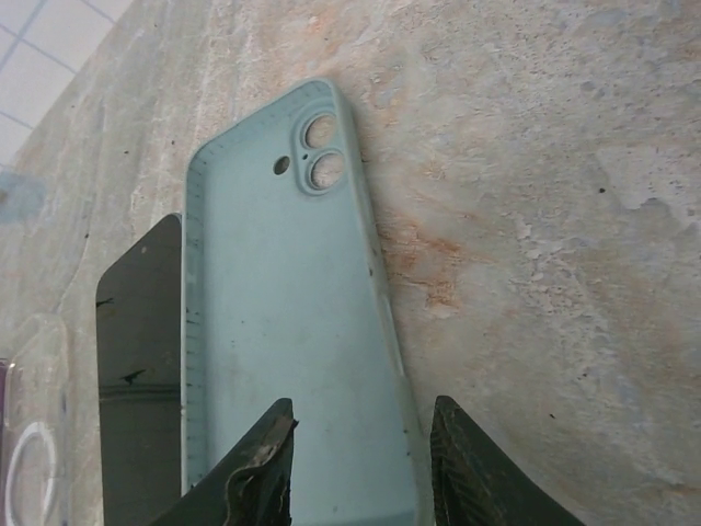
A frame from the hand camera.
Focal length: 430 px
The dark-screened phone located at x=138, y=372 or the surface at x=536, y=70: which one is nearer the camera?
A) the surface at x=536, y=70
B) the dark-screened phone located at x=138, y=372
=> A)
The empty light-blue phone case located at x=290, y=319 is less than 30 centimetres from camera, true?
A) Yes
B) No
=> A)
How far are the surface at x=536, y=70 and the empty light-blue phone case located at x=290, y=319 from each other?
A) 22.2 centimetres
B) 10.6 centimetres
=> B)
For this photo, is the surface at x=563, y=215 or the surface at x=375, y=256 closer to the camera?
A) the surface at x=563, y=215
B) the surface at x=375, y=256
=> A)
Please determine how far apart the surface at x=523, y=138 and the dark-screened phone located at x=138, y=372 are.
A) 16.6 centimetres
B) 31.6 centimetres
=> A)
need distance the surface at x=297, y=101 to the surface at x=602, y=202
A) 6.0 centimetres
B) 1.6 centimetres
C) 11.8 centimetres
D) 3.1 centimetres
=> C)
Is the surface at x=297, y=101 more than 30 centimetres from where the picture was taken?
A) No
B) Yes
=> A)
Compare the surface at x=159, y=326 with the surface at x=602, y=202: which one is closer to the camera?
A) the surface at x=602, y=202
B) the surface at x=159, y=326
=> A)
